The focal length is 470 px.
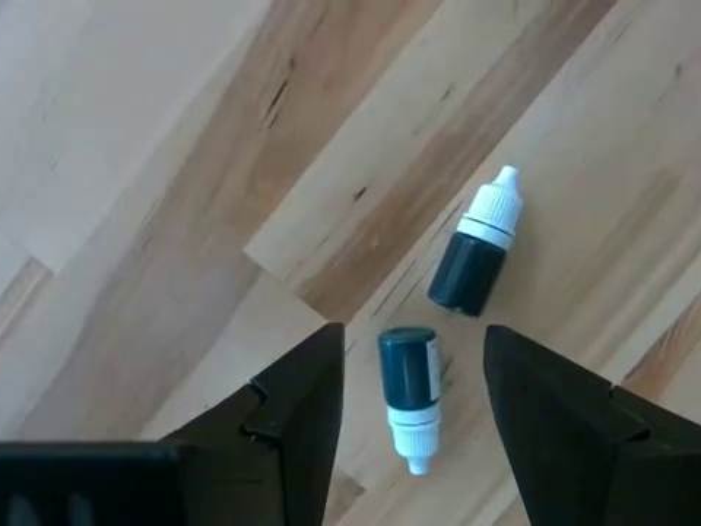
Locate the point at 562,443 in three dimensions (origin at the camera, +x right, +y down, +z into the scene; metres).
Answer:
(0.032, 0.027, 0.069)

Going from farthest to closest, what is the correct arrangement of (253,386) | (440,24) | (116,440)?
1. (116,440)
2. (440,24)
3. (253,386)

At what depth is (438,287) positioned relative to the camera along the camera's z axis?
0.498 ft

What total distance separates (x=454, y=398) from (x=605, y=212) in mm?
83

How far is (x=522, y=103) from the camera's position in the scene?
0.16 meters

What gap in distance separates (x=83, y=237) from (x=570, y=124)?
171mm

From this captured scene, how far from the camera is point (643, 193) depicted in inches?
6.15

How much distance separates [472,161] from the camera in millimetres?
158

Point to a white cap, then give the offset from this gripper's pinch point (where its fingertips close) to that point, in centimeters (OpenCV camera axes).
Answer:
(415, 428), offset (0.5, 3.4, 4.4)

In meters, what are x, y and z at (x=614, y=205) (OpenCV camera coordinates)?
(0.091, -0.020, 0.157)

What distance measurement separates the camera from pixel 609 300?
160 mm

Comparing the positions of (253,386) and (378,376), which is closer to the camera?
(253,386)

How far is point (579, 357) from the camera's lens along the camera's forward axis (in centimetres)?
16.2

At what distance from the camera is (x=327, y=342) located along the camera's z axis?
9.3 cm

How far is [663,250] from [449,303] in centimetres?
8.0

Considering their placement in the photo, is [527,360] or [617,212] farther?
[617,212]

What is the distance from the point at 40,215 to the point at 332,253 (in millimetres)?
101

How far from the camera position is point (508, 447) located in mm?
90
